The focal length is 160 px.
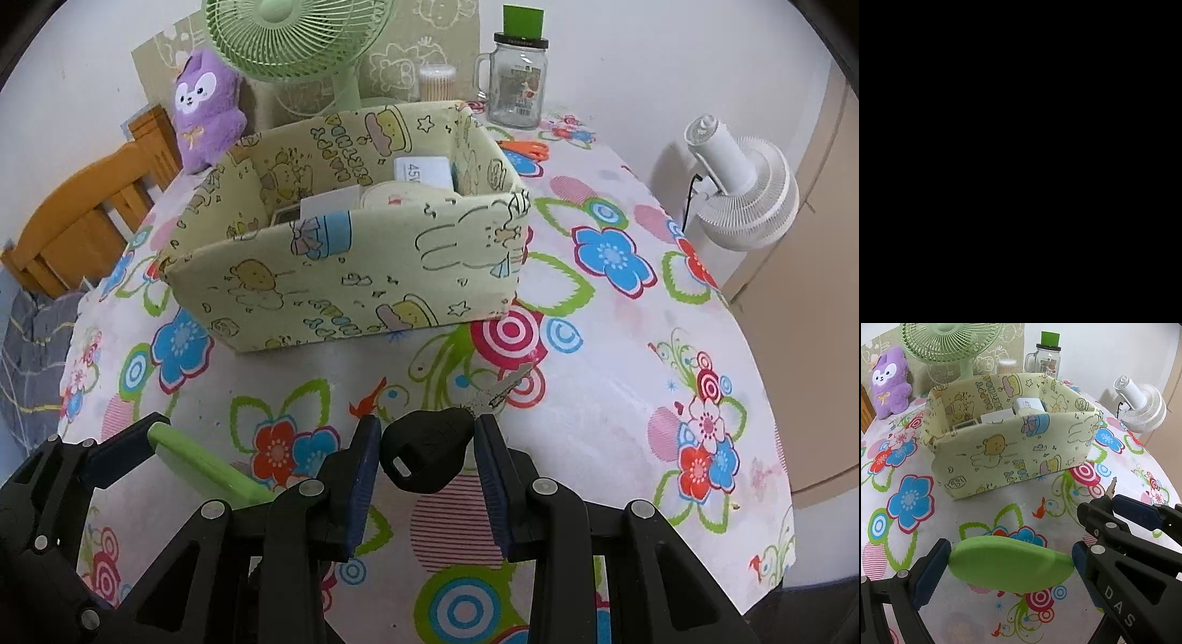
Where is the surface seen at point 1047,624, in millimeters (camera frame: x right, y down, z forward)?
(31, 142, 116)

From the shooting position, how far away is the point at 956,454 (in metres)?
0.13

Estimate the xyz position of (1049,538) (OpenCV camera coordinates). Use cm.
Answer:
(3.2, 6.2, 17.3)

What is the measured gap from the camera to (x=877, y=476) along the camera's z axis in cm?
20.4

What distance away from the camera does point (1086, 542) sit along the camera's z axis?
0.17 metres

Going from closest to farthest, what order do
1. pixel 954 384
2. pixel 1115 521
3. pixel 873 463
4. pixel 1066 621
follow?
pixel 1115 521 → pixel 1066 621 → pixel 954 384 → pixel 873 463

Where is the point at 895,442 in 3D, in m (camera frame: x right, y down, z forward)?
(-0.264, -0.095, 0.260)

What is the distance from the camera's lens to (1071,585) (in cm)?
14.3

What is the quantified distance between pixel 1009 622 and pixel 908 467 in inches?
10.39

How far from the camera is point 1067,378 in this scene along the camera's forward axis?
1.891 feet

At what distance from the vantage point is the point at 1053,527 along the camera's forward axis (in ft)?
0.59

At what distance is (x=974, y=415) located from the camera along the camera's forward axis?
251 millimetres

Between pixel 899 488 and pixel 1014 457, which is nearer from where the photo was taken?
pixel 1014 457

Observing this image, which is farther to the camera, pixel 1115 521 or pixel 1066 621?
pixel 1066 621

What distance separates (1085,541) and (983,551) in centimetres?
13.2

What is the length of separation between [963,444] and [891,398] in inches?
16.22

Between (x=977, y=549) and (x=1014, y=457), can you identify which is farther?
(x=1014, y=457)

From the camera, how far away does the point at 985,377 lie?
8.34 inches

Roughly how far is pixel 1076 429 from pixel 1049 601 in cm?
18.4

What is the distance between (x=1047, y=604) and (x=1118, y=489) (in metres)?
0.19

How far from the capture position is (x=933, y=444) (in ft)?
0.36

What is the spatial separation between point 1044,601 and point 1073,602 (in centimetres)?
3.3

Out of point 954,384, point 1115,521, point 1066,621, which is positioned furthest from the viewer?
point 954,384
